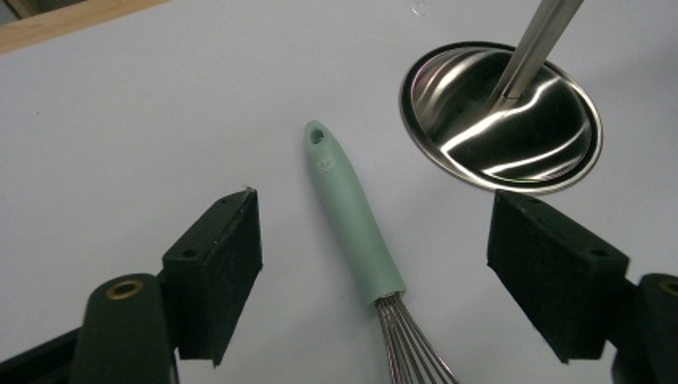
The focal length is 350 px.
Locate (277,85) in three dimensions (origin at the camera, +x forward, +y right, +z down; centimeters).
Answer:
(26.5, -4.7, -8.1)

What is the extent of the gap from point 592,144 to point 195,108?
284 mm

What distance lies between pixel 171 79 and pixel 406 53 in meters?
0.188

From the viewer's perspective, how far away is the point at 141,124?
0.243 meters

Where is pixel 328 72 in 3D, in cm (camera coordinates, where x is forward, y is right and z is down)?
(27.3, -0.8, -9.4)

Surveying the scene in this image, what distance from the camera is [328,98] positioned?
0.854ft

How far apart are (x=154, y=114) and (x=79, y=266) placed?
113 millimetres

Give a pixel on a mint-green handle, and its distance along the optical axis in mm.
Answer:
[349,215], 188 mm

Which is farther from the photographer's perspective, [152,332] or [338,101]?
[338,101]

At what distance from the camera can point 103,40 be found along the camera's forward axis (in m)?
0.285

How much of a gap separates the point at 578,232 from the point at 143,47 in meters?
0.324

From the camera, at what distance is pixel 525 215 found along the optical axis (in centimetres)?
8.4

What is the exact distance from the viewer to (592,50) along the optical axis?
0.965ft

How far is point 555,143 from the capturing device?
240 mm

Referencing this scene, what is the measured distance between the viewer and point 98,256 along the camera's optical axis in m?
0.196

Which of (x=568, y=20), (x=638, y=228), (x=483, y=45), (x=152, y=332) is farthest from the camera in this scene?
(x=483, y=45)

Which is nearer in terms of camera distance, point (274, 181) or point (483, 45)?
point (274, 181)

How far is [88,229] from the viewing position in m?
0.204
